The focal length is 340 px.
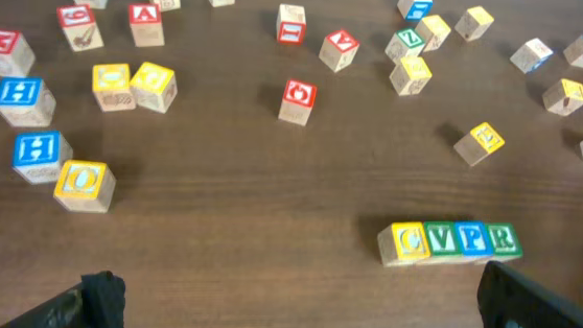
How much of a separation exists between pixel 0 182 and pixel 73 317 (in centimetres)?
27.9

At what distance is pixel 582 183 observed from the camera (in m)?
0.398

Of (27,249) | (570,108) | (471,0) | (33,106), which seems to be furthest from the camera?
(471,0)

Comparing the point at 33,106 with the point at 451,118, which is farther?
the point at 451,118

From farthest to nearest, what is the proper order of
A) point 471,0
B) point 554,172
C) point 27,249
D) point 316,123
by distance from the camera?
1. point 471,0
2. point 554,172
3. point 316,123
4. point 27,249

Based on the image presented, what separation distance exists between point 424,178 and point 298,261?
16.6 centimetres

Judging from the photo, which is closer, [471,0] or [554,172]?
[554,172]

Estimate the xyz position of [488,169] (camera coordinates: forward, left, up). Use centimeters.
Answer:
(38.1, -22.2, -0.7)

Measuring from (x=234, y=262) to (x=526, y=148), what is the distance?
1.213 feet

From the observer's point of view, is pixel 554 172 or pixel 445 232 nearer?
pixel 445 232

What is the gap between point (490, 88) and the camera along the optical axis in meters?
0.450

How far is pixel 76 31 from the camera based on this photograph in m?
0.337

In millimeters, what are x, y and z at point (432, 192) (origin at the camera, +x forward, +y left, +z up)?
(351, -146, -30)

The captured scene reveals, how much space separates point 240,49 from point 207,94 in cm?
7.9

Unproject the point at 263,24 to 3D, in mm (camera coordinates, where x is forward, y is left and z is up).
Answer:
(427, 35, 175)

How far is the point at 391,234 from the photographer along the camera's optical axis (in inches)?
11.47

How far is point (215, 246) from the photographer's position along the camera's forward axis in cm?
28.4

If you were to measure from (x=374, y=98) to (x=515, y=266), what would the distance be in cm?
22.7

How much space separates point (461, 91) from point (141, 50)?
389 mm

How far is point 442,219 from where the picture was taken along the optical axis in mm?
338

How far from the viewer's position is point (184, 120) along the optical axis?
0.338 metres

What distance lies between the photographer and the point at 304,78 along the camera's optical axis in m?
0.395

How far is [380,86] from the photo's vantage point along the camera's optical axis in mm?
413
